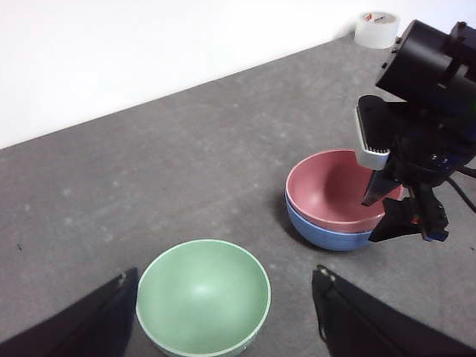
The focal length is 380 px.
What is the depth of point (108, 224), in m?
0.60
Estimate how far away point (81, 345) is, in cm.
8.8
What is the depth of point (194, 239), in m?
0.57
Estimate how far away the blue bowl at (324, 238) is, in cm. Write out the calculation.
Real size: about 10.7 cm
Opposite edges: (288, 215), (363, 246)
Size in pixels = sqrt((363 - 288)^2 + (246 - 215)^2) = 81 px
Depth = focal length * real size / size in pixels = 380 * 10.7 / 81 = 50.2 cm
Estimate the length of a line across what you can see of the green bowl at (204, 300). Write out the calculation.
Real size: about 14.7 cm
Opposite edges: (166, 354), (238, 247)
Size in pixels = sqrt((238 - 166)^2 + (354 - 247)^2) = 129 px
